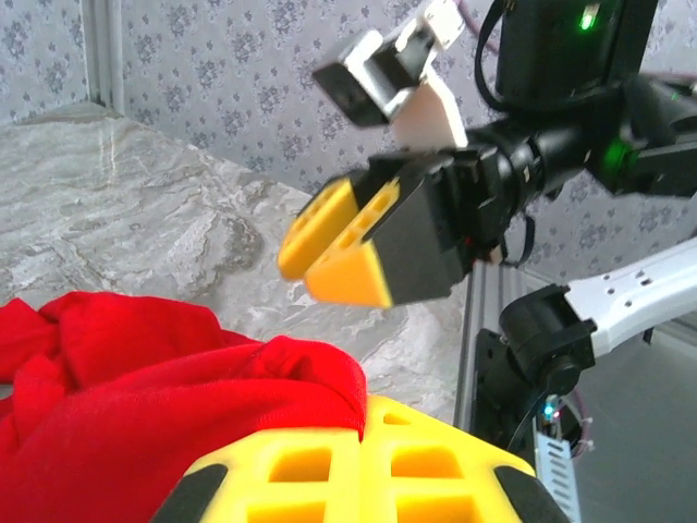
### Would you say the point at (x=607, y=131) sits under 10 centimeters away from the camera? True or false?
false

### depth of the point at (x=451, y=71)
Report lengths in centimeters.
61.2

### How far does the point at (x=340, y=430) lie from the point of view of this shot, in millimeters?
74

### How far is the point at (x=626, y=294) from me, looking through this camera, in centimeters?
38.8

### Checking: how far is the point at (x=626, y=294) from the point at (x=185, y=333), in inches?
16.3

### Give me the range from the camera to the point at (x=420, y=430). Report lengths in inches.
2.9

